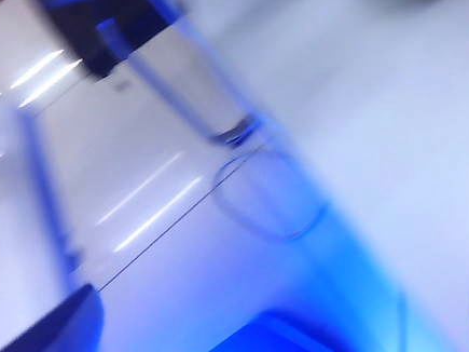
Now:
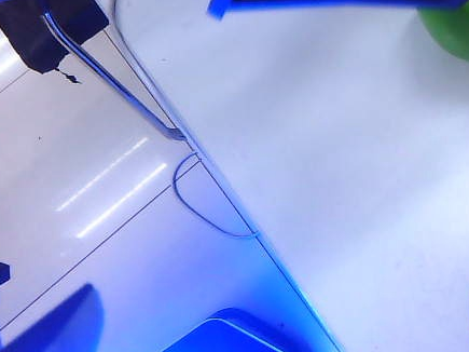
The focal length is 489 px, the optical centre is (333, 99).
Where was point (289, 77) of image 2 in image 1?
[353, 55]
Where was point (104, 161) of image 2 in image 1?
[150, 166]
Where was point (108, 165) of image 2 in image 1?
[154, 170]
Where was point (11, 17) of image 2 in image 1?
[72, 25]
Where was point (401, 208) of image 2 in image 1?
[465, 170]
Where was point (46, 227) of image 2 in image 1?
[96, 229]
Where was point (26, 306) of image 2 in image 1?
hidden
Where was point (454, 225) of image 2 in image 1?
out of view
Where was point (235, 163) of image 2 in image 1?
[305, 133]
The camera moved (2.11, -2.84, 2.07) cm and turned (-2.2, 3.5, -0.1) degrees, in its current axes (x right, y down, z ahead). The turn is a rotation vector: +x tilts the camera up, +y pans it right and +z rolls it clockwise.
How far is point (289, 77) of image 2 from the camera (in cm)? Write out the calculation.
Same point in image 1: (353, 55)
Lens distortion: small
Without the rotation = (353, 55) rotated by (2.2, -3.5, 0.1) degrees = (323, 36)
Disparity in y = 36 - 77 = -41 px
Pixels from centre = 36 - 99 = -63 px
Depth = (focal length × move down - pixels from centre × move ahead) / disparity = (489 × (-2.84) - (-63) × 2.07) / (-41) = (-1388.76 - (-130.41)) / (-41) = -1258.35 / (-41) = 30.7 cm
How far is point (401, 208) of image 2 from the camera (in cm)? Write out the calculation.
Same point in image 1: (465, 170)
Lens distortion: small
Without the rotation = (465, 170) rotated by (2.2, -3.5, 0.1) degrees = (433, 150)
Disparity in y = 150 - 208 = -58 px
Pixels from centre = 150 - 99 = 51 px
Depth = (focal length × move down - pixels from centre × move ahead) / disparity = (489 × (-2.84) - 51 × 2.07) / (-58) = (-1388.76 - 105.57) / (-58) = -1494.33 / (-58) = 25.8 cm
